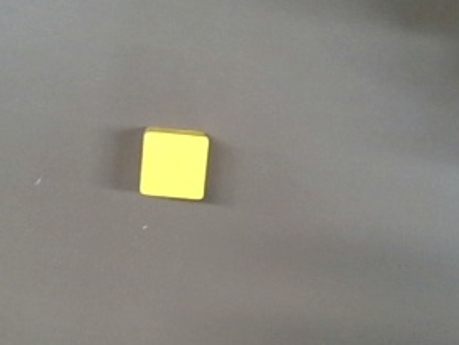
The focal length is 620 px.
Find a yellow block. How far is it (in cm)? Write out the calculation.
Pixel: (174, 162)
Endpoints: (172, 196), (177, 131)
Apparent size = √((177 - 172)² + (196 - 131)²) = 65 px
Actual size ≈ 5.1 cm
Depth = focal length · actual size / apparent size = 620 · 5.1 / 65 = 48.6 cm
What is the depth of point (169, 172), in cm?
48.2
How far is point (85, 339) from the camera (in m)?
0.563
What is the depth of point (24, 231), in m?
0.542
